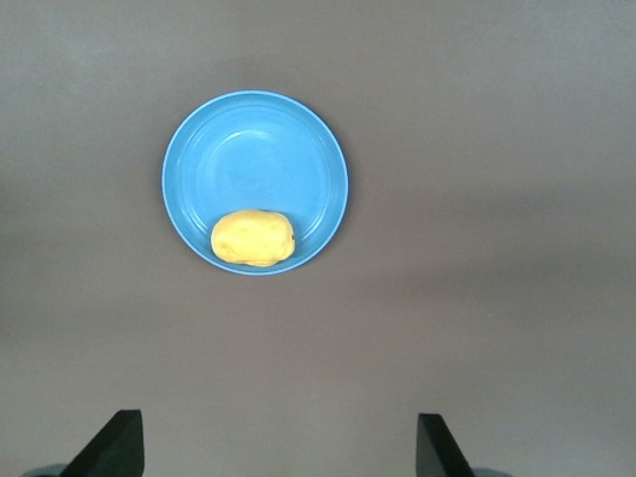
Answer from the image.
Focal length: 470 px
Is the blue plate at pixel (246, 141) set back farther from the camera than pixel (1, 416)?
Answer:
No
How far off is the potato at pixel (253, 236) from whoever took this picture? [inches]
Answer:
19.1
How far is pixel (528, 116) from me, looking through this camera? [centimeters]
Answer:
50.7
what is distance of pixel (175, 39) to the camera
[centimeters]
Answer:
48.3
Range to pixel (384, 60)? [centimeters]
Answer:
49.2
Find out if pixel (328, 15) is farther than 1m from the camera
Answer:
No
